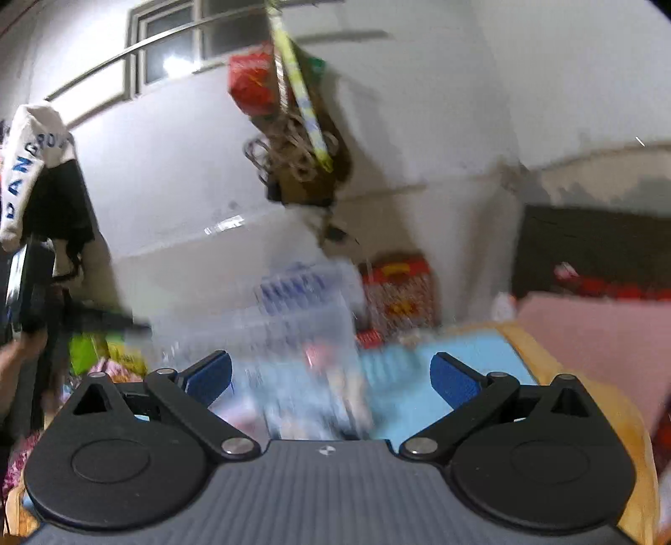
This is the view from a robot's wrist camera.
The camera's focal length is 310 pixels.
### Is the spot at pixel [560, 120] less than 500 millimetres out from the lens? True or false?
false

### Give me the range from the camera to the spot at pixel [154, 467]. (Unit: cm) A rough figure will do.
The depth is 4 centimetres.

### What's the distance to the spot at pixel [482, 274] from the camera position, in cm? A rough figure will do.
It's about 123 centimetres away.

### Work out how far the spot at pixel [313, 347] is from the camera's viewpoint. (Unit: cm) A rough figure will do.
About 29 centimetres.

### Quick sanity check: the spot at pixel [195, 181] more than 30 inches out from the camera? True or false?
true

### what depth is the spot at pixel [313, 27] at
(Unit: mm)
The spot at pixel [313, 27] sits about 986 millimetres away.

